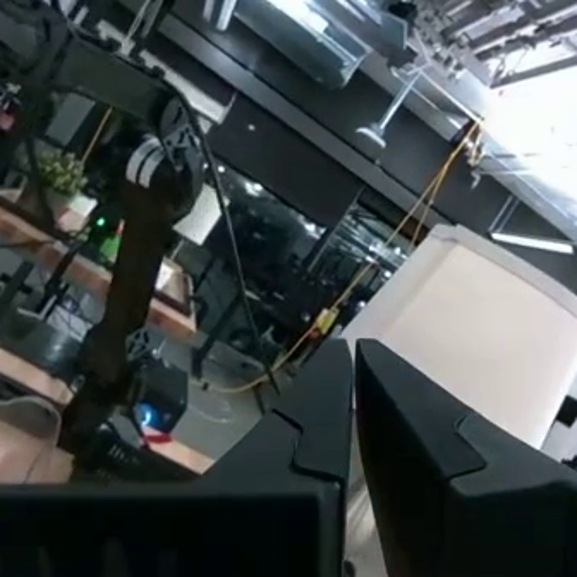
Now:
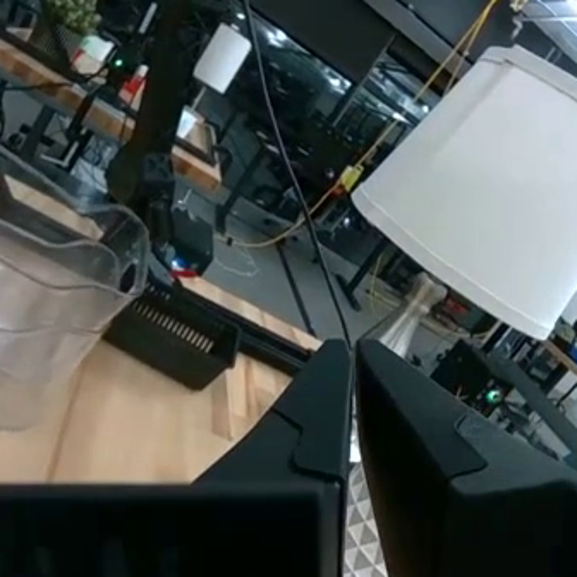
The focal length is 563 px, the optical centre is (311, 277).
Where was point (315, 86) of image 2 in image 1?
[291, 231]
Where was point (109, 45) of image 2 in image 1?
[93, 203]
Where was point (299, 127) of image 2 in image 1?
[275, 273]
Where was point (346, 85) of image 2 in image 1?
[320, 230]
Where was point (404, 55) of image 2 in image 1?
[373, 205]
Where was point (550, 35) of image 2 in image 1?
[506, 185]
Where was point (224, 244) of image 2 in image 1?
[199, 390]
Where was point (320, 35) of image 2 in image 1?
[294, 187]
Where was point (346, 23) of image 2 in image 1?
[318, 177]
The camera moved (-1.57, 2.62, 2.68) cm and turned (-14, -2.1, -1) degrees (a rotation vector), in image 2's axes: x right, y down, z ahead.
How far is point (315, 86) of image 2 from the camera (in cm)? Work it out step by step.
Same point in image 1: (291, 231)
Lens distortion: small
Corrected for the turn = (291, 231) rotated by (14, 2.1, 1) degrees = (313, 87)
Parallax in x = 313 - 315 = -2 px, too small to triangulate
Estimated depth ~ 486.9 cm
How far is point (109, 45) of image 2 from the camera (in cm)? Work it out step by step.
Same point in image 1: (93, 203)
Lens distortion: small
Corrected for the turn = (93, 203) rotated by (14, 2.1, 1) degrees = (106, 54)
Parallax in y = 54 - 45 = 9 px, too small to triangulate
Estimated depth ~ 187.9 cm
